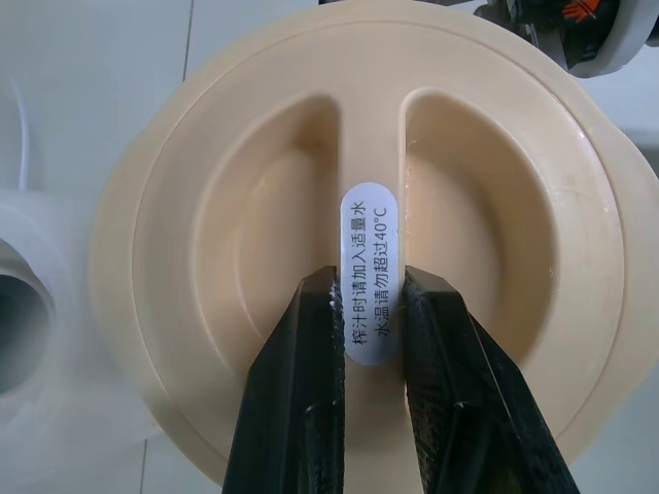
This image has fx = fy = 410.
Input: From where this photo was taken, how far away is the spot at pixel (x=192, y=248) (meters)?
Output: The camera is 0.100m from the spot at pixel (x=192, y=248).
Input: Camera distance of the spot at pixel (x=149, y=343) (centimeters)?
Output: Looks like 9.9cm.
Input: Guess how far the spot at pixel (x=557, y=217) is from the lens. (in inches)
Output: The spot at pixel (x=557, y=217) sits about 3.8in away.
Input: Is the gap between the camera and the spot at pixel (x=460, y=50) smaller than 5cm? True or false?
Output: False.
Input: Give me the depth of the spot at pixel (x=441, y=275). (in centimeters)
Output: Roughly 10.8cm.
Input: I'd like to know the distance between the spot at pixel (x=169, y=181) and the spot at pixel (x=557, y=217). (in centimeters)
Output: 9.6cm
